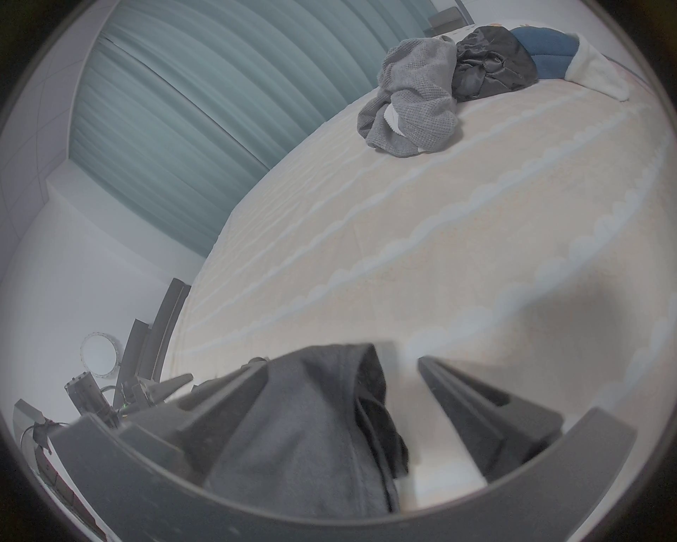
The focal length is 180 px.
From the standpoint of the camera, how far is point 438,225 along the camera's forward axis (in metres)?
0.125

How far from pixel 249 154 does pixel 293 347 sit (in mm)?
1596

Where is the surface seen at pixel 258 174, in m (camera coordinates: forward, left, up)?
(1.366, 0.674, 0.817)

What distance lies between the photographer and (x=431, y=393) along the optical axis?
7.9 cm

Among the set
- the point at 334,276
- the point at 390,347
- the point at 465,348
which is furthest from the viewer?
the point at 334,276

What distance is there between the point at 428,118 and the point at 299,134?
1355 mm

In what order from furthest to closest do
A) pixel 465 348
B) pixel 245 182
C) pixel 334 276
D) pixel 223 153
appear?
pixel 245 182
pixel 223 153
pixel 334 276
pixel 465 348

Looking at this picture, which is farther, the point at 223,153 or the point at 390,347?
the point at 223,153

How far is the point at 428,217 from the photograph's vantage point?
0.134 m

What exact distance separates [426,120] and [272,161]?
148.6 centimetres

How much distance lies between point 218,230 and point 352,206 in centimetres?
216.0

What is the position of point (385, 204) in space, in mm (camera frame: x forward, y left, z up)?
(175, -47, 68)

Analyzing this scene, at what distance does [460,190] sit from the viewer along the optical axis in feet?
0.411

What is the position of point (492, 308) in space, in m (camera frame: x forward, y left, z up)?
(0.080, -0.084, -0.020)

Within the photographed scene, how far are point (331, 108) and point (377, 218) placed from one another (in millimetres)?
1340

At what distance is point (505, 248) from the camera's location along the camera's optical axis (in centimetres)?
8.7

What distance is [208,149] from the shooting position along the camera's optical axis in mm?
1114

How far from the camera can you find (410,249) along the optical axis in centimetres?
13.2

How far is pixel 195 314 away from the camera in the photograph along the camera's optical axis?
18.68 inches

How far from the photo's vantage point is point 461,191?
125 millimetres

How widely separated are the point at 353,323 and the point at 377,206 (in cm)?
11.8

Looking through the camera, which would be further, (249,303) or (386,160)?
(249,303)
